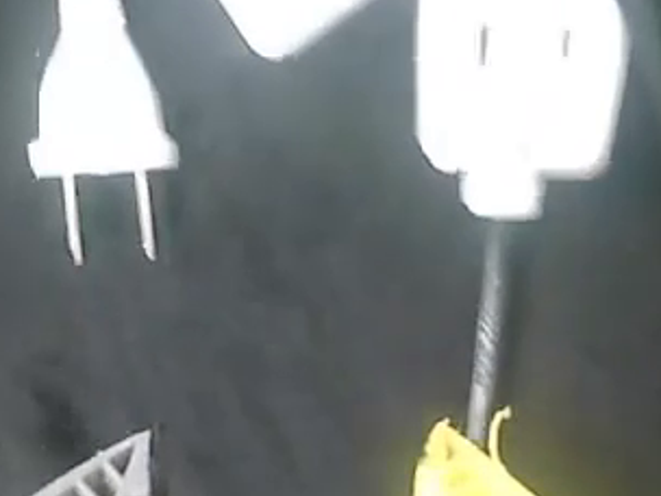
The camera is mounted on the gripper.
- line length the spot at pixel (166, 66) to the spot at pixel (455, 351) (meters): 0.07
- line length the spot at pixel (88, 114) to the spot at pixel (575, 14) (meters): 0.08
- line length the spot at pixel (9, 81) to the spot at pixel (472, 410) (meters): 0.10
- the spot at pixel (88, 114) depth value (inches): 6
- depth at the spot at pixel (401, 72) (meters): 0.16
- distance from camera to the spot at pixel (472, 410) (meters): 0.17
